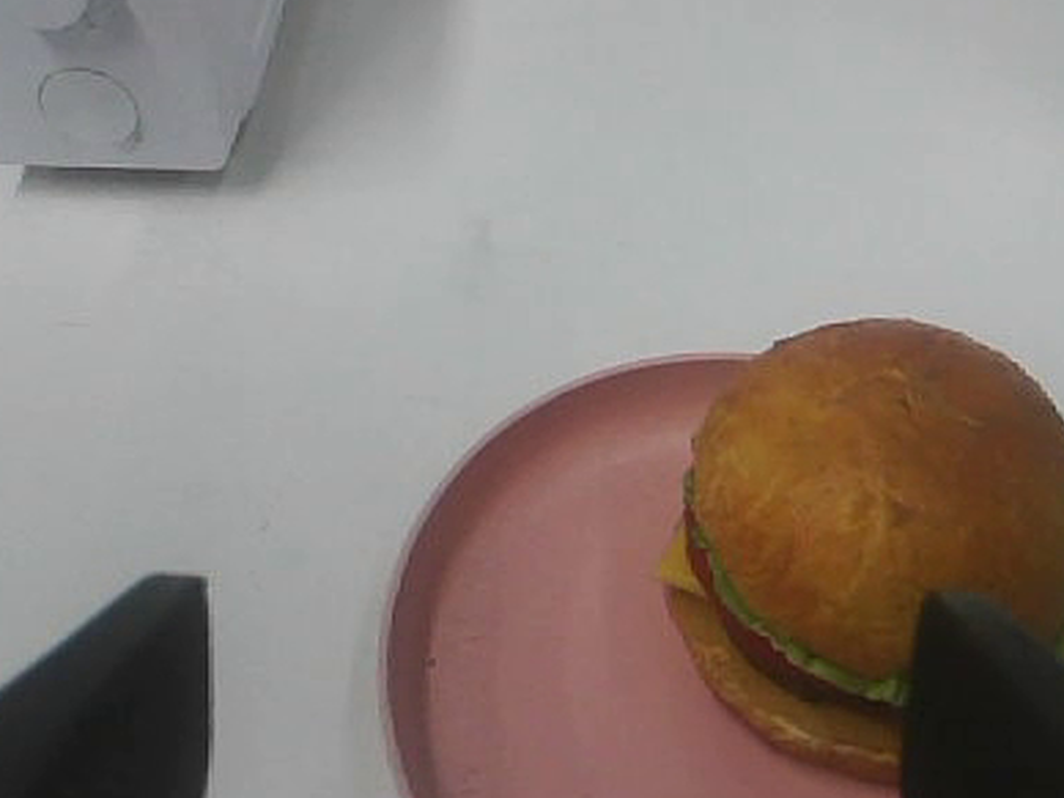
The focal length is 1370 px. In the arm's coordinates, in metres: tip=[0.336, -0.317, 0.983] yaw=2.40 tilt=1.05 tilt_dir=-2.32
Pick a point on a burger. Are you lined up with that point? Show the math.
Burger: pixel (895, 541)
Going straight down, the gripper lands: below the picture
Offset right in the picture: about 0.081 m
Offset up in the picture: about 0.110 m
Picture right, in the arm's axes = (cos(yaw), sin(yaw)) = (cos(2.40), sin(2.40)) = (-0.737, 0.675)
Picture up, in the arm's axes = (-sin(yaw), cos(yaw)) = (-0.675, -0.737)
Move = offset right * picture right + offset up * picture up = 0.081 * (-0.737, 0.675) + 0.110 * (-0.675, -0.737) = (-0.134, -0.026) m
Target = tip + move = (0.336, -0.317) + (-0.134, -0.026) = (0.202, -0.343) m
Distance to move = sqrt((-0.134)^2 + (-0.026)^2) = 0.136 m
Lined up (within 0.02 m)? 0.136 >= 0.02, so no
